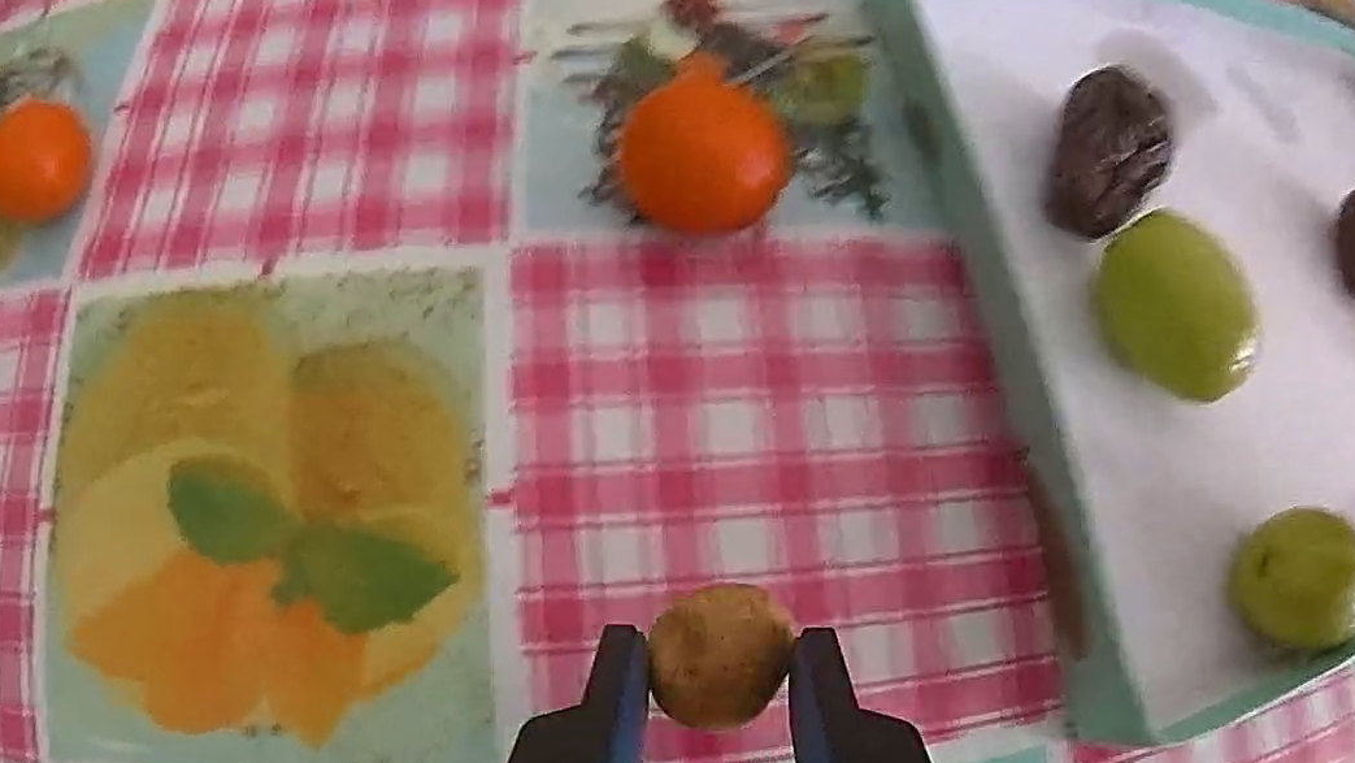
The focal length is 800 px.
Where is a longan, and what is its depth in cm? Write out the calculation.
Pixel: (722, 655)
Endpoints: (719, 583), (728, 730)
Span in the image = sqrt((728 - 719)^2 + (730 - 583)^2) = 147 px
Actual span ≈ 2.3 cm
Distance from the camera = focal length * actual span / span in the image = 800 * 2.3 / 147 = 12.5 cm
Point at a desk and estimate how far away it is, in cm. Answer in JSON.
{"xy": [748, 367], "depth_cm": 18.6}
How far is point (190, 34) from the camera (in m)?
0.190
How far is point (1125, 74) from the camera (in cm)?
19.3
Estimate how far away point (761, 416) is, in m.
0.183
